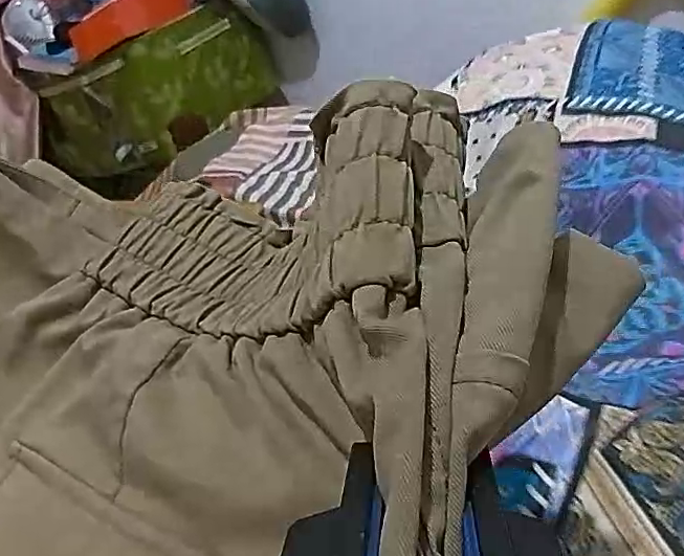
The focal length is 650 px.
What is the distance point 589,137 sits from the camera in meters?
0.466

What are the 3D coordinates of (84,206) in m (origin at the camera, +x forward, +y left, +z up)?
(0.257, 0.109, 0.030)

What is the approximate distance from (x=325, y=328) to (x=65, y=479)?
96mm

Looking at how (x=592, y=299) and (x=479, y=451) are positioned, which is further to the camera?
(x=592, y=299)

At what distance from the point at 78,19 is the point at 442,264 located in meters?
1.545

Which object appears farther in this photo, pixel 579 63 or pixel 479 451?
pixel 579 63

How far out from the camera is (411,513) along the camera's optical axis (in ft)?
0.341

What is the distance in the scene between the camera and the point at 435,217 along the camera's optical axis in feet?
0.453

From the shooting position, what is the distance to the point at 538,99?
1.667ft

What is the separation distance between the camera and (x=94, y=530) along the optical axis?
159 millimetres

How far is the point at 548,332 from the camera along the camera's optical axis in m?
0.134

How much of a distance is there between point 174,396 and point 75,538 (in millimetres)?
50

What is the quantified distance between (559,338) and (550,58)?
482mm

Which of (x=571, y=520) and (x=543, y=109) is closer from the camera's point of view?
(x=571, y=520)

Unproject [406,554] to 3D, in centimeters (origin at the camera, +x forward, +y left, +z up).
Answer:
(10.0, -1.0, -4.6)

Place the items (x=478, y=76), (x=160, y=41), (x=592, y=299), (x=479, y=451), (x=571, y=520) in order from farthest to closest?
(x=160, y=41) → (x=478, y=76) → (x=571, y=520) → (x=592, y=299) → (x=479, y=451)

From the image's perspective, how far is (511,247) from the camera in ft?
0.430

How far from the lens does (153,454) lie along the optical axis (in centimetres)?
16.3

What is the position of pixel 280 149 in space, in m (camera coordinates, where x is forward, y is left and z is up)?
(0.879, 0.087, 0.177)

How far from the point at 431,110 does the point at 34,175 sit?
20.8 cm

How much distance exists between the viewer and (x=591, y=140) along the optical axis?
46.4 centimetres

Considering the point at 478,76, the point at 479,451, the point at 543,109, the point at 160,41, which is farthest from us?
the point at 160,41

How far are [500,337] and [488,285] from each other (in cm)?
1.2
